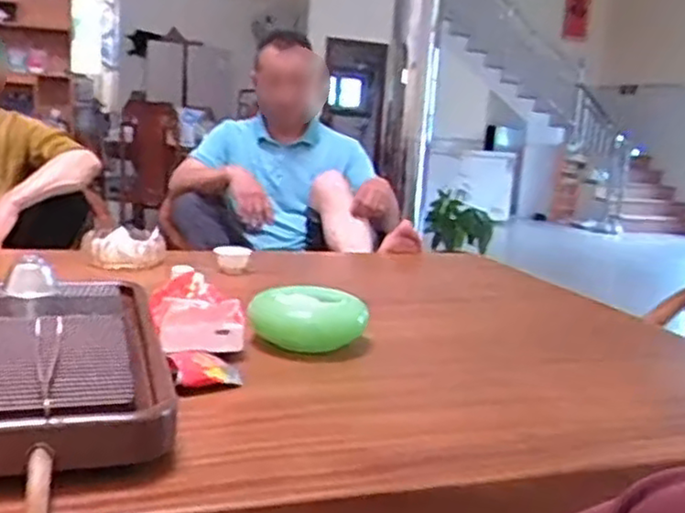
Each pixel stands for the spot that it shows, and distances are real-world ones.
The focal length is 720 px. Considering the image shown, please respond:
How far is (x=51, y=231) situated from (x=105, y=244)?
653mm

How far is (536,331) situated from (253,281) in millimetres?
464

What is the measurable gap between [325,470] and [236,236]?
53.00 inches

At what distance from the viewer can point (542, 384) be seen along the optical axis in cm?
77.4

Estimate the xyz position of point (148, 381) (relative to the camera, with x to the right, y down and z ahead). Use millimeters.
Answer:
(-159, 103, 589)

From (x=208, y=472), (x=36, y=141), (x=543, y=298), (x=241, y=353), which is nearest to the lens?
(x=208, y=472)

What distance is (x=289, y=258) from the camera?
1.238 m

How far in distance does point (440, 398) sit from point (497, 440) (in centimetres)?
9.2

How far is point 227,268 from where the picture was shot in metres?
1.177

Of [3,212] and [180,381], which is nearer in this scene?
[180,381]

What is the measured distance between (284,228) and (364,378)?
3.926ft

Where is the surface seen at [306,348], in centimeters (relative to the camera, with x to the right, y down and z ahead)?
(-4.2, 10.6, 82.2)

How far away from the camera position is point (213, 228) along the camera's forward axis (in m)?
1.769

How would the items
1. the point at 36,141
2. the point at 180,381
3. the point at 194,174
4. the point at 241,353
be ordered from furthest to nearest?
the point at 194,174, the point at 36,141, the point at 241,353, the point at 180,381

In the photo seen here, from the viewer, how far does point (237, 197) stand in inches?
69.30

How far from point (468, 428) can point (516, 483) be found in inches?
3.72

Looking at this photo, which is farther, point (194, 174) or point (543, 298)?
point (194, 174)

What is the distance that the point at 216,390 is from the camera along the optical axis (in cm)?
67.5

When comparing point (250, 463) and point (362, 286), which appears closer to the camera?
point (250, 463)

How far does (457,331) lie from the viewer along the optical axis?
0.951 m

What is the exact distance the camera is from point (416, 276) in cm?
124.5

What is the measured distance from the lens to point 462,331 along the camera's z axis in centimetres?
95.2

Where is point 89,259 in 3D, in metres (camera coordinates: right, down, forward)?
(-0.419, 0.005, 1.186)
